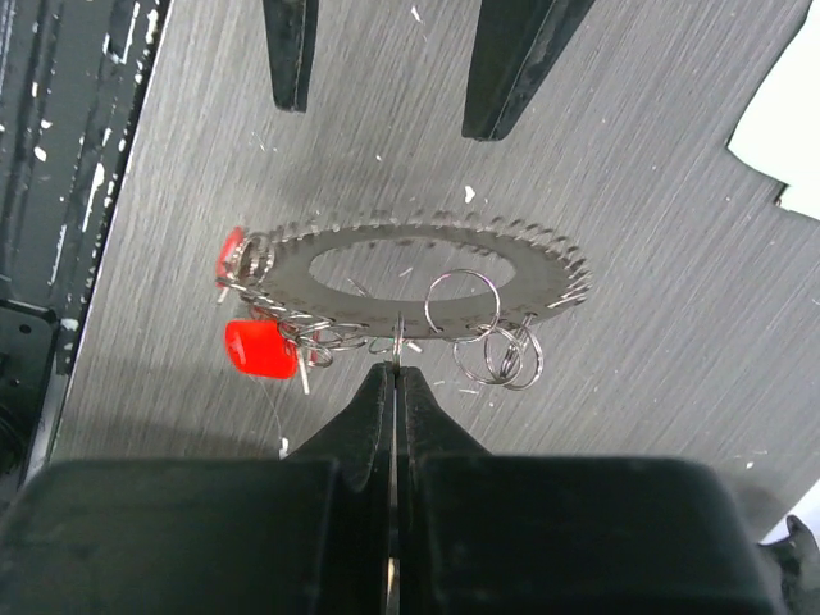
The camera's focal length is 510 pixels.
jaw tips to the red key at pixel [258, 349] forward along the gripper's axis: 0.027 m
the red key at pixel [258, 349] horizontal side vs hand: left
